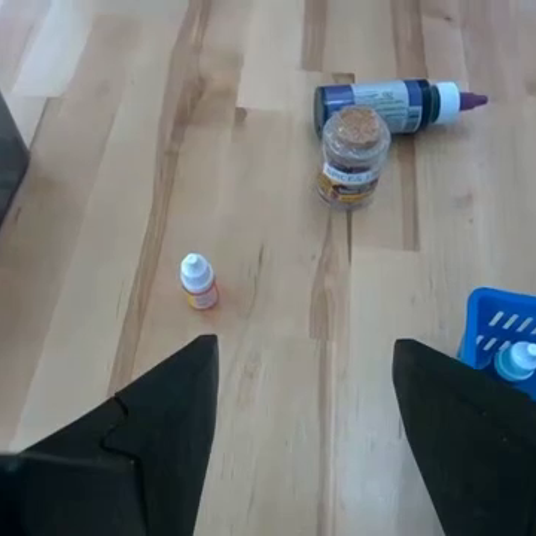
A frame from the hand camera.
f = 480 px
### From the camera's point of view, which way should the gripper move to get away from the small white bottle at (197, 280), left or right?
right

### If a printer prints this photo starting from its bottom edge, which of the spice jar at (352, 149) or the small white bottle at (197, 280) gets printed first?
the small white bottle

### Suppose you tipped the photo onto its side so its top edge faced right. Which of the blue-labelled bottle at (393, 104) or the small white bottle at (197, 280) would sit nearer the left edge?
the small white bottle

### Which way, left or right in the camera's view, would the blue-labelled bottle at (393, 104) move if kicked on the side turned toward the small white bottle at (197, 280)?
right

